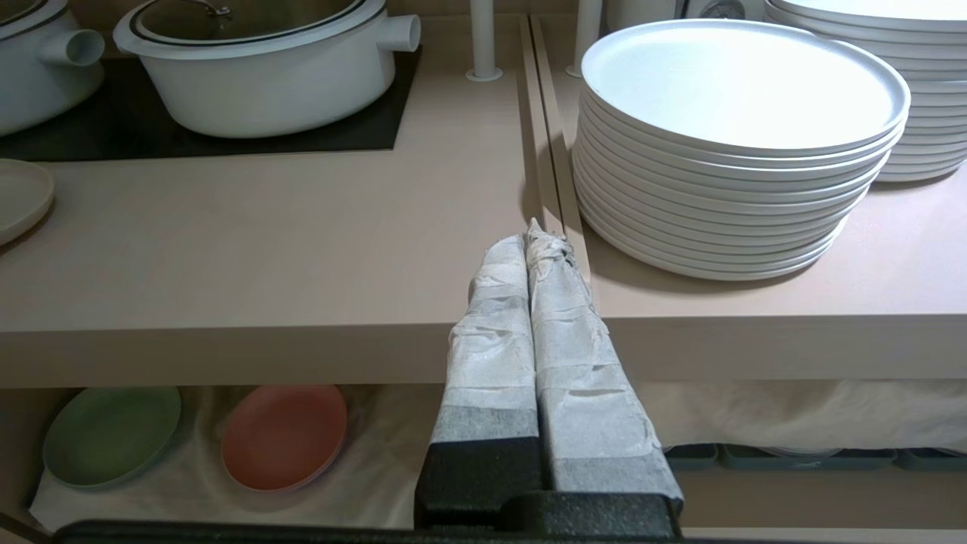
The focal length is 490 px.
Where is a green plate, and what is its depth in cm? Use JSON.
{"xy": [112, 434], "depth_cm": 77.4}
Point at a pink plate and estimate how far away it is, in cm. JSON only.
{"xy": [283, 434], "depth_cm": 76.1}
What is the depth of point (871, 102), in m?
0.346
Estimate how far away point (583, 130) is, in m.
0.409
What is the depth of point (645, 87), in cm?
38.0
